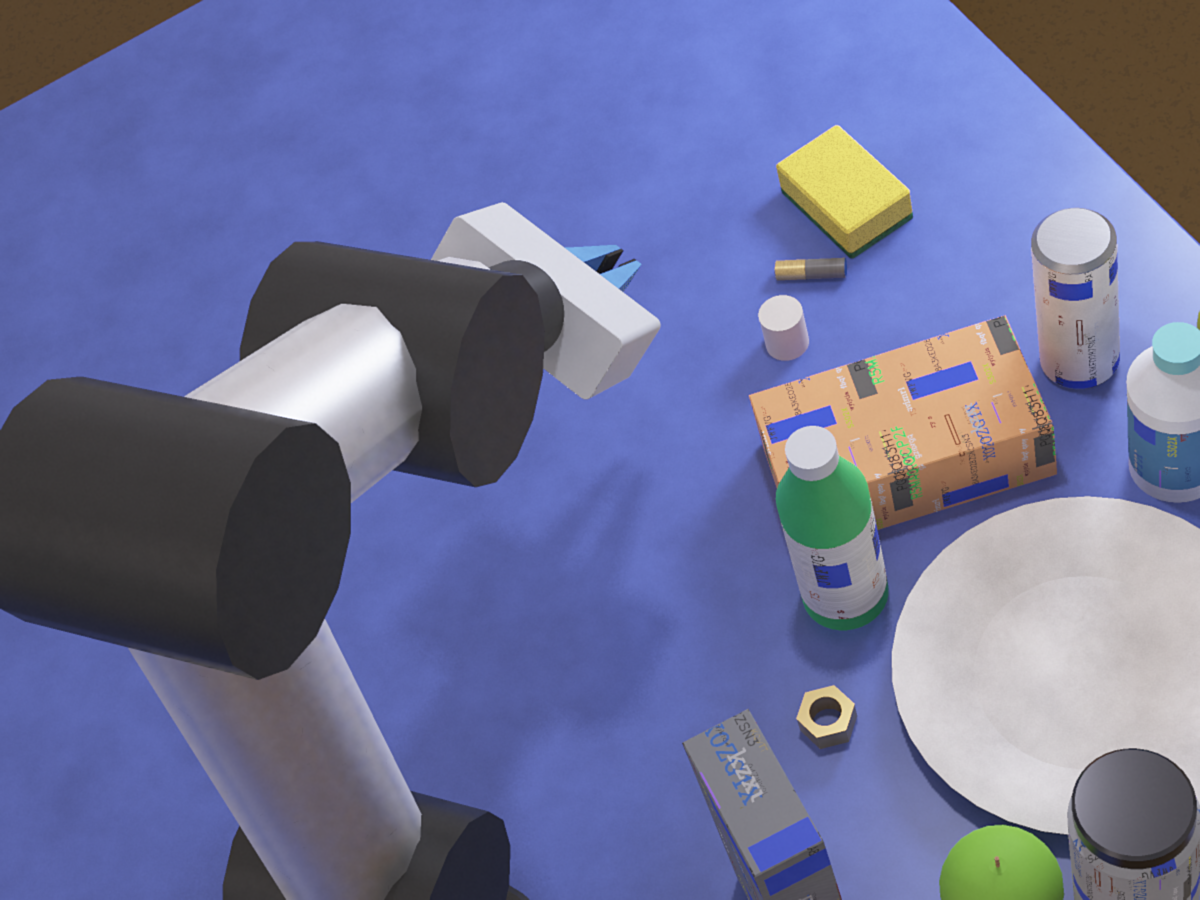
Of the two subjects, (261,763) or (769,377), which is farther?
(769,377)

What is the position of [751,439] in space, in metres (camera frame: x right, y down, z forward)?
(0.104, -0.007, 1.490)

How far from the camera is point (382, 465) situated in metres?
1.006

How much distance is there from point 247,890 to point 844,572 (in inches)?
16.63

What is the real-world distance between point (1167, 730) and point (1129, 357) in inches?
11.02

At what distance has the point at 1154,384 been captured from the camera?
1317 millimetres

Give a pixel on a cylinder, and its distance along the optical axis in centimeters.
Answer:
(783, 327), 149.3 centimeters

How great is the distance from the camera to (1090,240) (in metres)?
1.355

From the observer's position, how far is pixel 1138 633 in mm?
1343

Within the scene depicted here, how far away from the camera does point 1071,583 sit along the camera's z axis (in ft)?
4.502

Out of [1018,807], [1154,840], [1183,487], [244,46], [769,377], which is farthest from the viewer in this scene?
[244,46]

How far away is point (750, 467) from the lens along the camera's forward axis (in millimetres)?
1477

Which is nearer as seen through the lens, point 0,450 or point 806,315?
point 0,450

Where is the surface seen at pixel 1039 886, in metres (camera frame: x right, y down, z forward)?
(0.246, 0.244, 1.212)

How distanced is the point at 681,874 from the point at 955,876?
181mm

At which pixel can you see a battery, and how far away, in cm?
[810, 269], 154.4 cm

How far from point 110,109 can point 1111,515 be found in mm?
911

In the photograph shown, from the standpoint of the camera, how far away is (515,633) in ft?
4.737

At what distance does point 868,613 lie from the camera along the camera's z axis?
1383 mm
